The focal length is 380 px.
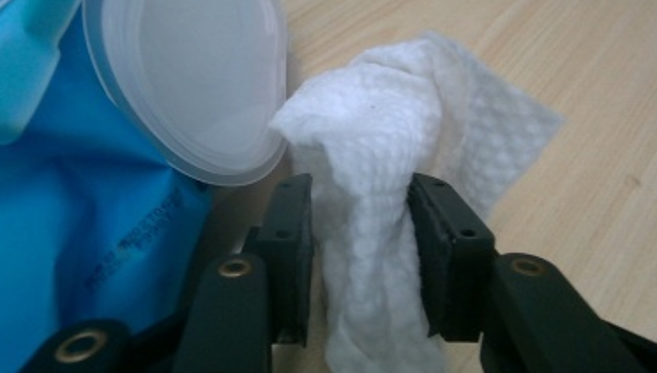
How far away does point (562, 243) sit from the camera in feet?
0.420

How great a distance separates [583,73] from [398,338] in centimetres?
14.8

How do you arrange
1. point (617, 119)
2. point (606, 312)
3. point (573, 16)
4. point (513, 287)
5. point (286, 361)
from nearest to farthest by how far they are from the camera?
point (513, 287), point (286, 361), point (606, 312), point (617, 119), point (573, 16)

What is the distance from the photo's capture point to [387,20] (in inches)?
6.48

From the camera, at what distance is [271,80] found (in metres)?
0.116

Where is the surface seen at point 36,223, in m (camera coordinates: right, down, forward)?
(-0.054, 0.007, 0.069)

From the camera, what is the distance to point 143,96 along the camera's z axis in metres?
0.077

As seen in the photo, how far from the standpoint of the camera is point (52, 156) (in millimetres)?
71

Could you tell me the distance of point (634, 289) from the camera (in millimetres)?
124

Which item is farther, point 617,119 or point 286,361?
point 617,119

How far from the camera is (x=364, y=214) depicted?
0.086 m

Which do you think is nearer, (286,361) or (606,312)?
(286,361)

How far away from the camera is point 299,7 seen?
0.162m

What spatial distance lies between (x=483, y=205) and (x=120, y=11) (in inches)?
3.94

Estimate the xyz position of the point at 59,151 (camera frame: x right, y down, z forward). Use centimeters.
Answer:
(-5.0, -0.7, 6.9)

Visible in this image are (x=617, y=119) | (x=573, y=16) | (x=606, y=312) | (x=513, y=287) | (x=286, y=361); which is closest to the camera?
(x=513, y=287)

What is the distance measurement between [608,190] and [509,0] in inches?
3.88

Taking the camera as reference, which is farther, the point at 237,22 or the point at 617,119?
the point at 617,119

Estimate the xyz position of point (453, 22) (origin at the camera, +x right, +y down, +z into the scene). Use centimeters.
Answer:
(5.5, -7.3, 16.8)

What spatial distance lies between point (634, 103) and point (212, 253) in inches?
6.93

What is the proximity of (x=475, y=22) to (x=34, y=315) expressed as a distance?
18.3 cm

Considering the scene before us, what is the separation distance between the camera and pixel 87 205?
0.074 m
